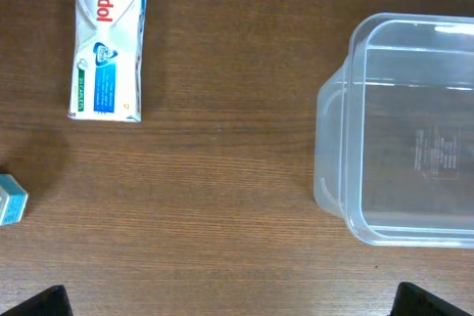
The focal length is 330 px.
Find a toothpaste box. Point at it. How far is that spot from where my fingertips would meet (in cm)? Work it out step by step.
Where the fingertips would meet: at (232, 302), depth ≈ 9.5 cm
Toothpaste box: at (105, 92), depth ≈ 24.0 cm
Forward = object depth - fingertip depth = 24.0 - 9.5 = 14.5 cm
Right of the fingertips ≈ -9.4 cm
Down from the fingertips ≈ -10.1 cm
Straight-line distance = √(forward² + right² + down²) = √(14.5² + (-9.4)² + (-10.1)²) = 20.0 cm
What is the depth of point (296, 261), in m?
0.287
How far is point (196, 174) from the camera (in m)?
0.280
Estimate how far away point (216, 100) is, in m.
0.281
